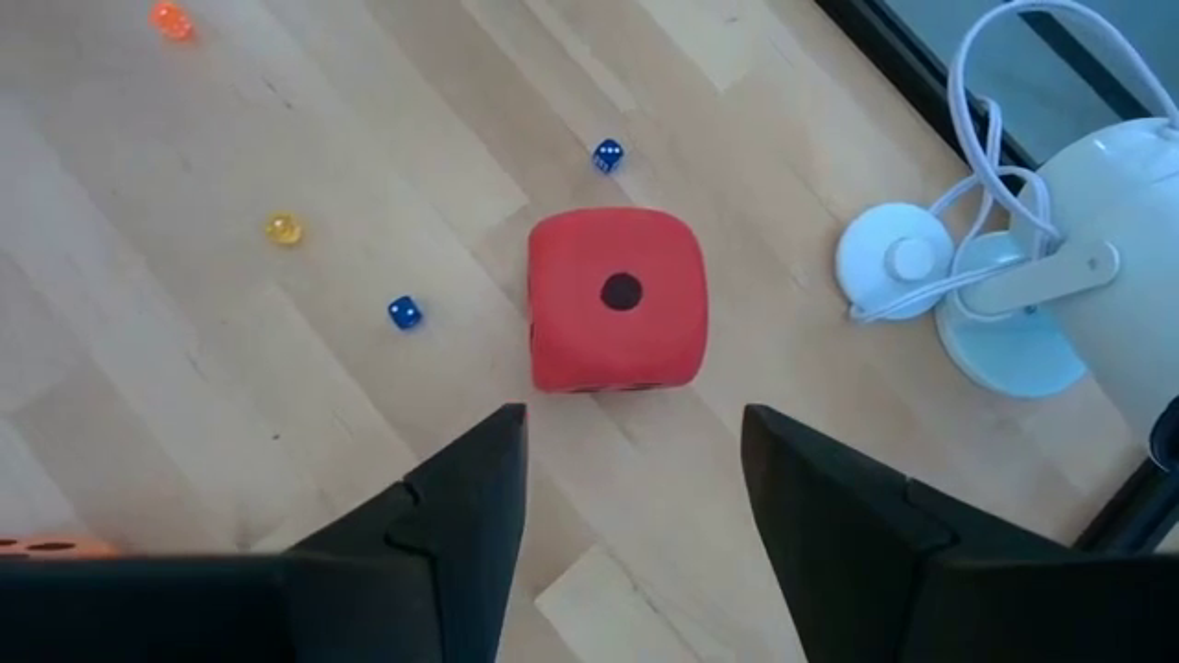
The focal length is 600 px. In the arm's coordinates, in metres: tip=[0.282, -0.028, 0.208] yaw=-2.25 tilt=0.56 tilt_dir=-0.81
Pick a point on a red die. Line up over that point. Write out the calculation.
Red die: at (614, 301)
Where the gripper would land: (571, 440)
Gap right in the image ≈ 0.013 m
Gap up in the image ≈ 0.060 m
Image right, in the arm's axes = (cos(yaw), sin(yaw)) = (cos(-2.25), sin(-2.25)) = (-0.628, -0.778)
Image up, in the arm's axes = (-sin(yaw), cos(yaw)) = (0.778, -0.628)
Move = gap right × image right + gap up × image up = 0.013 × (-0.628, -0.778) + 0.060 × (0.778, -0.628) = (0.039, -0.048) m
Goal = tip + move = (0.282, -0.028) + (0.039, -0.048) = (0.321, -0.076) m
Distance to move = √(0.039² + (-0.048)²) = 0.062 m
Lined up to begin with (within 0.02 m)? 0.062 ≥ 0.02, so no
